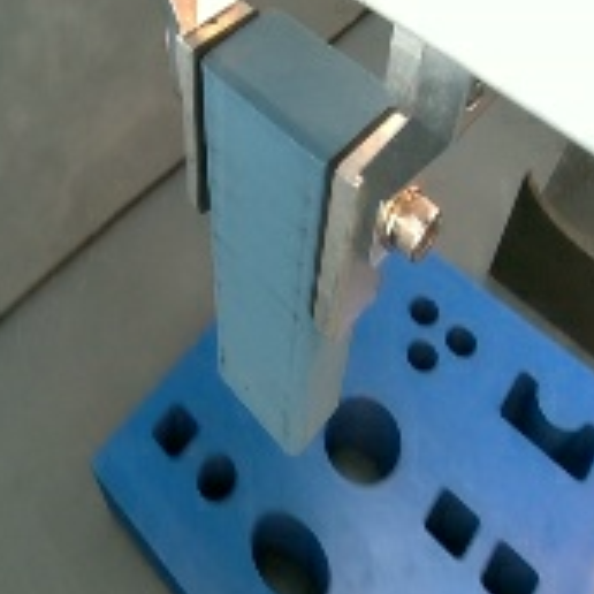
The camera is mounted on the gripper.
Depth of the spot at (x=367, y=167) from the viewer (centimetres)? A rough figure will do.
11 centimetres
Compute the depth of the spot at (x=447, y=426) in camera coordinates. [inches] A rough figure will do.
12 inches
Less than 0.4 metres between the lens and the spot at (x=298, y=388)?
yes
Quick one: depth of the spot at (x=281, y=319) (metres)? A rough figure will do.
0.15 metres
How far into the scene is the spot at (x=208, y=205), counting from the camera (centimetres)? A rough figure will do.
16 centimetres
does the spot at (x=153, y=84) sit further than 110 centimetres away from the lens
no
